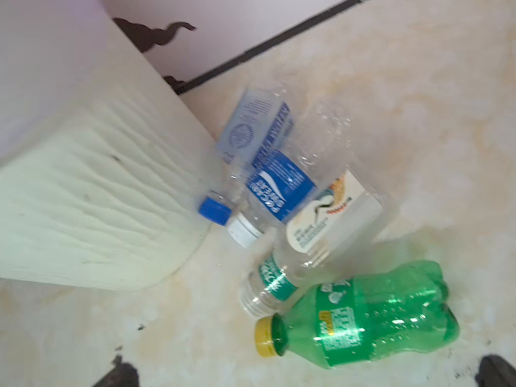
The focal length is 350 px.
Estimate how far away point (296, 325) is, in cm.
27.8
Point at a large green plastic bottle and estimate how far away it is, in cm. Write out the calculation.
Pixel: (375, 315)
Edges: (256, 347), (446, 300)
Span in the image = sqrt((446 - 256)**2 + (347 - 300)**2) = 196 px
Actual span ~ 15.4 cm
Depth = focal length * actual span / span in the image = 350 * 15.4 / 196 = 27.5 cm
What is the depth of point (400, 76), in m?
0.398
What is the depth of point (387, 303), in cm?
25.6
